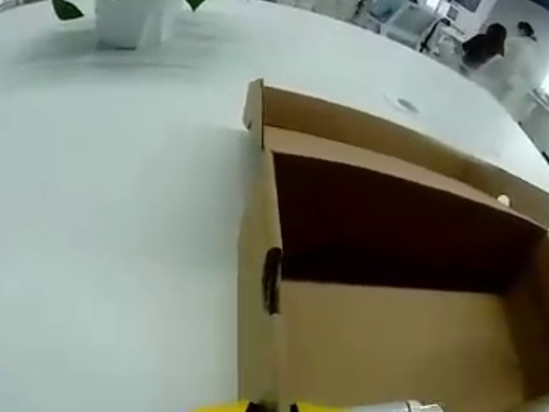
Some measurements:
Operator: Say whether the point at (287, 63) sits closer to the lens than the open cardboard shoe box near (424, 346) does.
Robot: no
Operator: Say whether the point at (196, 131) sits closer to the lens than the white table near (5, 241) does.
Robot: no
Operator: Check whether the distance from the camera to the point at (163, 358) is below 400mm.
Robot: yes
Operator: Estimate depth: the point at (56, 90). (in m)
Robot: about 0.317m
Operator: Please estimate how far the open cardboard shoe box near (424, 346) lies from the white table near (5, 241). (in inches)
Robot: about 13.4in
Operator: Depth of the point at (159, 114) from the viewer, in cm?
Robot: about 31.6cm
